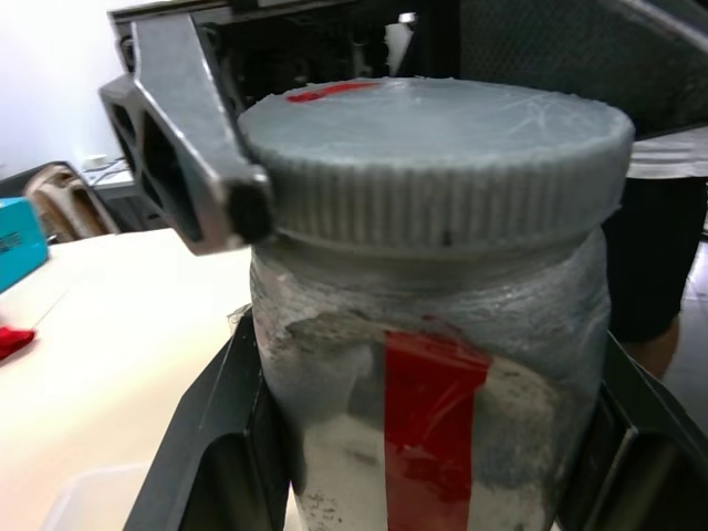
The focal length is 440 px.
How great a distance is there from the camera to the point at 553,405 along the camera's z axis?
5.6 centimetres

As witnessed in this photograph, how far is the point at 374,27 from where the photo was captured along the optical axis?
95mm

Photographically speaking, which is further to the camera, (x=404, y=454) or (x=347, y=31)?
(x=347, y=31)

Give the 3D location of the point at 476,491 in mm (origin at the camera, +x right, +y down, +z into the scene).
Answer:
(17, 31, 59)

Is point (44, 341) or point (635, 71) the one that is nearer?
point (635, 71)

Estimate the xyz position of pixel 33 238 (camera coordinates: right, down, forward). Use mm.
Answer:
(-523, -46, 707)

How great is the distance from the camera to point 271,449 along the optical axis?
65 millimetres

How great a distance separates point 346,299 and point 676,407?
1.90 inches

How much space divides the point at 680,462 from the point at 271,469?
0.179 feet

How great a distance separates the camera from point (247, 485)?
6.1cm

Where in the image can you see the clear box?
(83, 505)

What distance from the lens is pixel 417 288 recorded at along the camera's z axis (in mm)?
52

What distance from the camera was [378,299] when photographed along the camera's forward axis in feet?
0.172

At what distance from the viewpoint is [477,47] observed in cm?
8.3

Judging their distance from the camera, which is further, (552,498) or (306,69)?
(306,69)

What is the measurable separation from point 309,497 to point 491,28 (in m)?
0.083

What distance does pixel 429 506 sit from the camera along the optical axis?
0.061 meters

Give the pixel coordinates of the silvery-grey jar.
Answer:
[430,365]

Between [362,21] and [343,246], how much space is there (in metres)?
0.067
